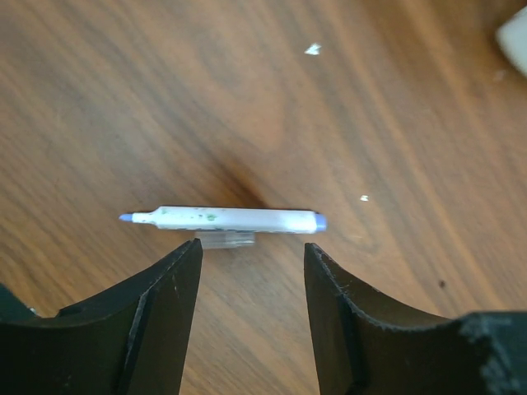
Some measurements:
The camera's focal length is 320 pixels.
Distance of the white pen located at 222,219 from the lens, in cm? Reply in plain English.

From the lens, the white pen located at 222,219 is about 17.5 centimetres away.

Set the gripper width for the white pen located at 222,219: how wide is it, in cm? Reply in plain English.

The width across the white pen located at 222,219 works out to 1.2 centimetres.

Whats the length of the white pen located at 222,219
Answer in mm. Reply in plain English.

A ruler laid along the white pen located at 222,219 would read about 114 millimetres.

